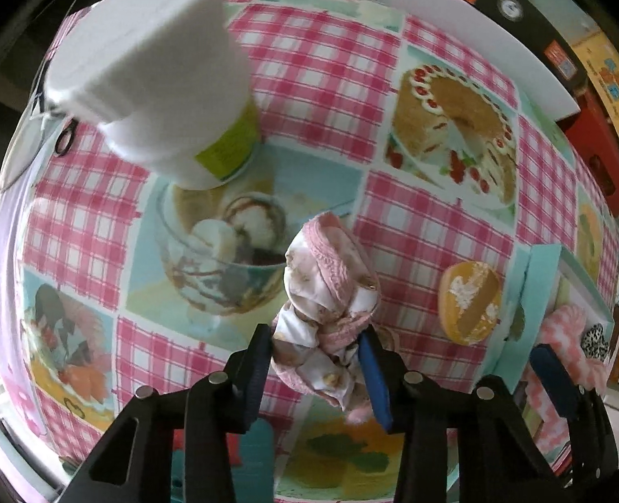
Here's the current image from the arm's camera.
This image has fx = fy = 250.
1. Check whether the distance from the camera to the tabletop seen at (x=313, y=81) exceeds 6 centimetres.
yes
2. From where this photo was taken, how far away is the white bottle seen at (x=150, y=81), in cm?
3.5
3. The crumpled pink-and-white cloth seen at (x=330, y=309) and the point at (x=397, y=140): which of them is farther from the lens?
point at (x=397, y=140)
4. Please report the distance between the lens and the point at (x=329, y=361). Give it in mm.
107
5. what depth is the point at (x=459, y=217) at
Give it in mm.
135
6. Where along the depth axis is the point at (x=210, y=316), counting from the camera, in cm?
12.3
